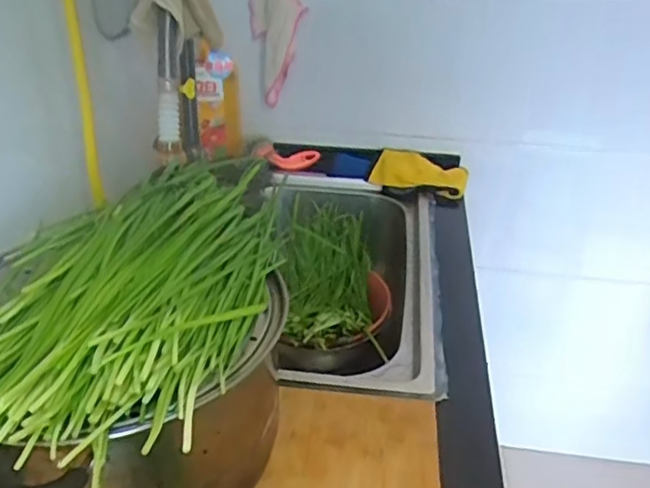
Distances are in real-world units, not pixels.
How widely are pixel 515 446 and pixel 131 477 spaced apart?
1288mm

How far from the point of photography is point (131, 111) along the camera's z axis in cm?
103.0

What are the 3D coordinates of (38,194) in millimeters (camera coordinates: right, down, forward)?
(-432, -75, 919)

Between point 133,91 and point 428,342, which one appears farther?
point 133,91

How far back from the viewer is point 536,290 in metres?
1.32

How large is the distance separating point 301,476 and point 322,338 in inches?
12.60

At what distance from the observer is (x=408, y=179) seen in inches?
47.11

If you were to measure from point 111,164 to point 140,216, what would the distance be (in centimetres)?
58.5

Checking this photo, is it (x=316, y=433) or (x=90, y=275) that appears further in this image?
(x=316, y=433)

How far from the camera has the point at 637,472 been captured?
1467 millimetres

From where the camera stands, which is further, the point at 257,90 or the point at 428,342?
the point at 257,90

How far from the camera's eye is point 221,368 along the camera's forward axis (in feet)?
1.42

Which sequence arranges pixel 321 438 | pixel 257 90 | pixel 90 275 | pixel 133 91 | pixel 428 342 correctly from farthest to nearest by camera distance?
pixel 257 90 → pixel 133 91 → pixel 428 342 → pixel 321 438 → pixel 90 275

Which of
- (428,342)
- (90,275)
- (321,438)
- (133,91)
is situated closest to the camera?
(90,275)

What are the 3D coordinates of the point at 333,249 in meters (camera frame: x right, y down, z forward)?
(0.015, 0.009, 1.047)

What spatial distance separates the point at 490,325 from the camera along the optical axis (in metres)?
1.37

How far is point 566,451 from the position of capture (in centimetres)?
148.7

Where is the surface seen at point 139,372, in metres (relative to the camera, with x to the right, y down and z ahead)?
(-0.121, 0.083, 0.396)

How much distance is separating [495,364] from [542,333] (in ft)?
0.42

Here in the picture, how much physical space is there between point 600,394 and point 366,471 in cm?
103.8

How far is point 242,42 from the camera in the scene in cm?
121.6

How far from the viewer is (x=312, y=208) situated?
3.567ft

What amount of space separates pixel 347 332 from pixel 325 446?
318 millimetres
